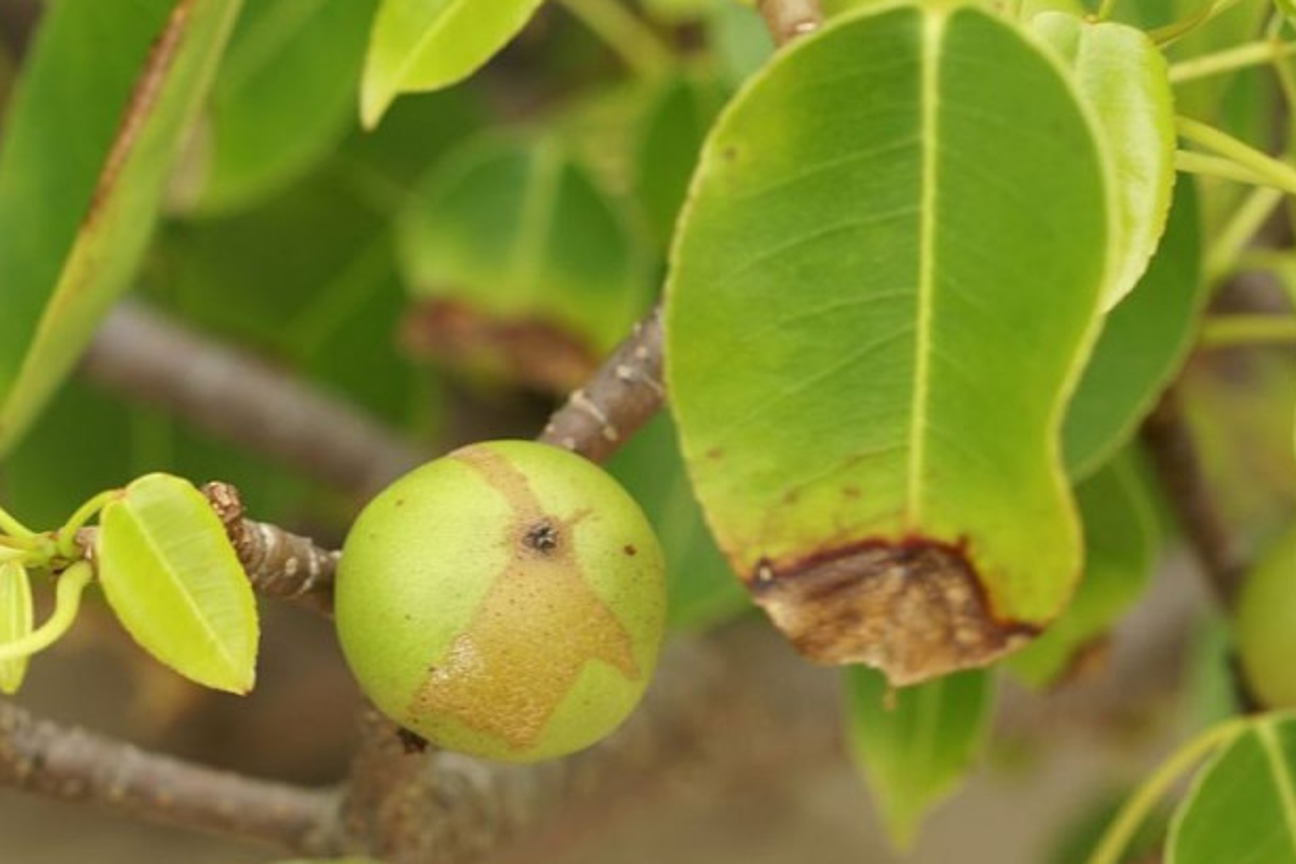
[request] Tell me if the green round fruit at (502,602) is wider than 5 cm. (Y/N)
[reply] N
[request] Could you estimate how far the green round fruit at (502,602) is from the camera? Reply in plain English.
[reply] Looking through the camera, the green round fruit at (502,602) is about 11.7 in away.
